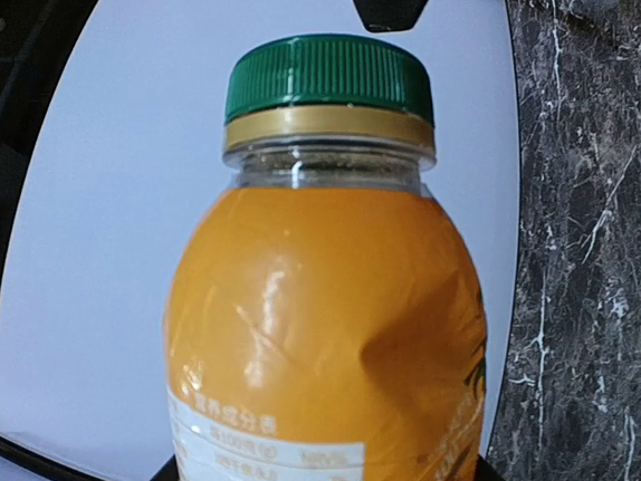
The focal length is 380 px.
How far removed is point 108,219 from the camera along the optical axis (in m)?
0.591

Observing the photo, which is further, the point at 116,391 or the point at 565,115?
the point at 116,391

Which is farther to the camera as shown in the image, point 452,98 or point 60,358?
point 452,98

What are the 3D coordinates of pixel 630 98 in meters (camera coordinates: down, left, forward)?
(-0.178, -0.387, 0.347)

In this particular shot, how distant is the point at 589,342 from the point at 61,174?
87.8 cm

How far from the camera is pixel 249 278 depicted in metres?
0.048

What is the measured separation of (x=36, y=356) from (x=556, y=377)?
843 mm

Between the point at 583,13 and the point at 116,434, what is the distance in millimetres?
1031

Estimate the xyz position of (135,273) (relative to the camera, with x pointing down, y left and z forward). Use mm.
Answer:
(55, 305, 581)

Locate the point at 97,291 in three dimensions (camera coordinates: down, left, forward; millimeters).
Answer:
(86, 377, 570)

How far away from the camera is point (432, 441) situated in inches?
1.92

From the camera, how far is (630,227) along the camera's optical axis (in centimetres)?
34.4

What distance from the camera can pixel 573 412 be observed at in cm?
37.5

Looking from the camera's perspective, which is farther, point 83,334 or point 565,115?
point 83,334

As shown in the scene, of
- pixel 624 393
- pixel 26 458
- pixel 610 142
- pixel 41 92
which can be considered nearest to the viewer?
pixel 624 393

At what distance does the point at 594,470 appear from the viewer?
0.304 m

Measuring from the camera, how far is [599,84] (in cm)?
40.8

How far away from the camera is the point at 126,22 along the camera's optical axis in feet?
2.161

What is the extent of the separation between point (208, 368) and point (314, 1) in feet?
2.733

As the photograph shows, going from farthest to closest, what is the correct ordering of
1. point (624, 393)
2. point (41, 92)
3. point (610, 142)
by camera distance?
point (41, 92) > point (610, 142) > point (624, 393)

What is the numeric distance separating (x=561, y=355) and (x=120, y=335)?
671 millimetres

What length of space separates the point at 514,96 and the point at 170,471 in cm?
82.9

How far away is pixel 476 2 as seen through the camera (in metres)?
0.735
